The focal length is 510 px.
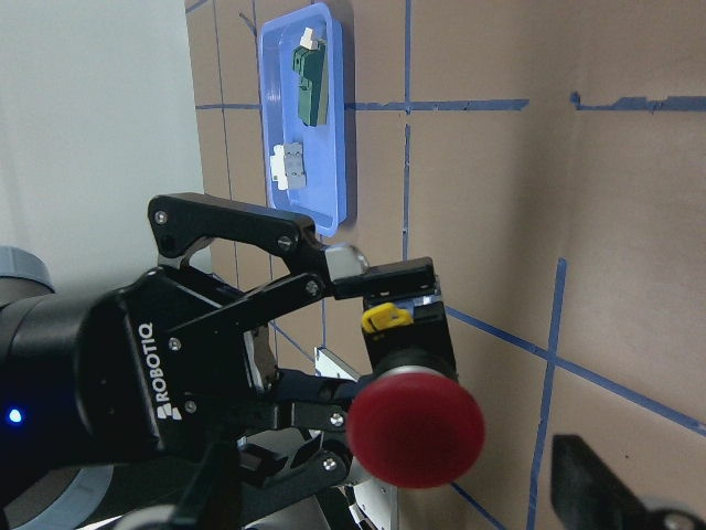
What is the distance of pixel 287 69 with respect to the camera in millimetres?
879

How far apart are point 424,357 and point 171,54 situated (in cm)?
157.0

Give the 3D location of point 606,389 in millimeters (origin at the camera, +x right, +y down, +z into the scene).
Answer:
(221, 114, 457)

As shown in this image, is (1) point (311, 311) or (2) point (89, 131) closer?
(1) point (311, 311)

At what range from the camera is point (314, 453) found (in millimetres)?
212

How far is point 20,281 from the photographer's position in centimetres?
32.2

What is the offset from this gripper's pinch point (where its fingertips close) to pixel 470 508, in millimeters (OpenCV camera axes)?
(133, 259, 498)

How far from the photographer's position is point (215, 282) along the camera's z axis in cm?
20.3

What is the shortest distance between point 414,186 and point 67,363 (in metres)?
0.511

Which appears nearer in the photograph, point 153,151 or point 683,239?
point 683,239

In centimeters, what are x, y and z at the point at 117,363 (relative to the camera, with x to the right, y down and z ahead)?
(-9.2, 3.9, 19.5)

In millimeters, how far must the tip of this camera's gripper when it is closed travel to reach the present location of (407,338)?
36

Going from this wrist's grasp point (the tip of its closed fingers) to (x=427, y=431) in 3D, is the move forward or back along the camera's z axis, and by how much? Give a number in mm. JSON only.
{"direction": "back", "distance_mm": 24}

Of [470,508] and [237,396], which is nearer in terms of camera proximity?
[237,396]

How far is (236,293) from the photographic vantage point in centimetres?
20.1

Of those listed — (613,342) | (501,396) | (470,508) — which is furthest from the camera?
(470,508)

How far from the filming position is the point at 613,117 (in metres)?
0.408

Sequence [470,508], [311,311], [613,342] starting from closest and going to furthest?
[613,342], [470,508], [311,311]

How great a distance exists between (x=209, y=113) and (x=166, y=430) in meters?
1.237

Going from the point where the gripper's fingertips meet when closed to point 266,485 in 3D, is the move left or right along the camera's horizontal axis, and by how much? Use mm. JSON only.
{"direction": "left", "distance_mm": 47}

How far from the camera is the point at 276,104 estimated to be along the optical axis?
0.933 metres

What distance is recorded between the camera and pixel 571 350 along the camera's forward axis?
18.97 inches

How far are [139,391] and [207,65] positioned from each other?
1.217 metres

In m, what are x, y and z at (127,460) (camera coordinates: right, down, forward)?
(-0.088, 0.076, 0.194)

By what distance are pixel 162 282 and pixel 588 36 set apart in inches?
15.44

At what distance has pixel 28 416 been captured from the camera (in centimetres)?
18.2

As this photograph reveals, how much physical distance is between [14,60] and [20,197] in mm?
370
